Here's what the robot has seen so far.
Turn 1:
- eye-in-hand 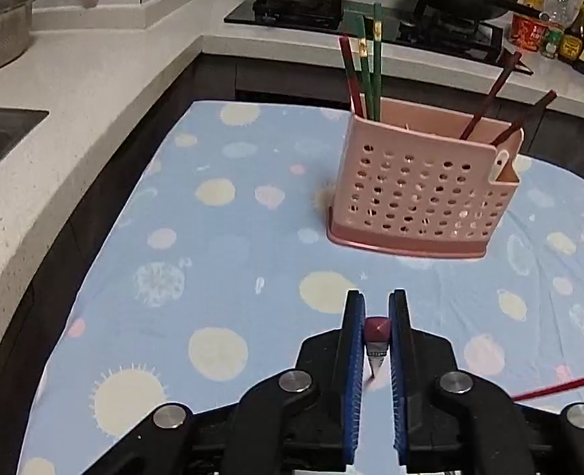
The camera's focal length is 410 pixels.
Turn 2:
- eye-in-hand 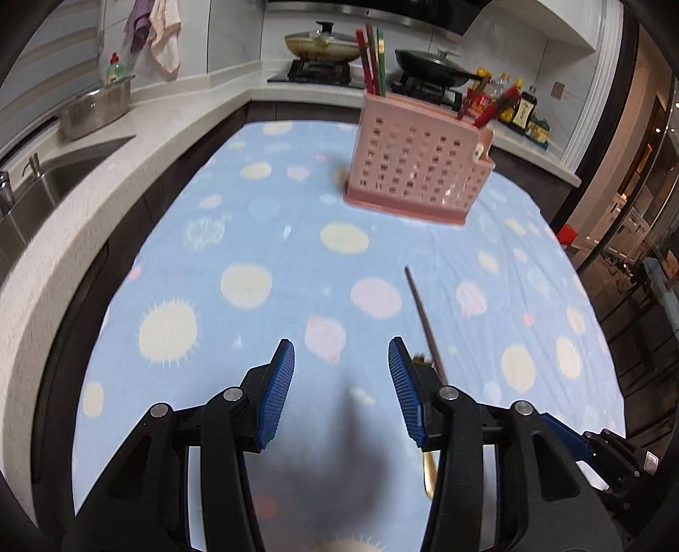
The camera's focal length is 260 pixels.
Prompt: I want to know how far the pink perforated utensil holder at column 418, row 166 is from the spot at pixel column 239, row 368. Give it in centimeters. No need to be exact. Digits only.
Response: 28

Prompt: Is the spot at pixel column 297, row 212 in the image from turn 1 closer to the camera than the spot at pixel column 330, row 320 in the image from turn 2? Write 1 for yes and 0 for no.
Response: 0

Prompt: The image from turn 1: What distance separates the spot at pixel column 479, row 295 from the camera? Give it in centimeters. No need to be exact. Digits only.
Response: 39

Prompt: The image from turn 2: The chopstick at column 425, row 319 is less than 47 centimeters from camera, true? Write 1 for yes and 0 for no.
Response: 1

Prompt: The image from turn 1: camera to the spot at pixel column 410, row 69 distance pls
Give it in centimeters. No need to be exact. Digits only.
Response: 76

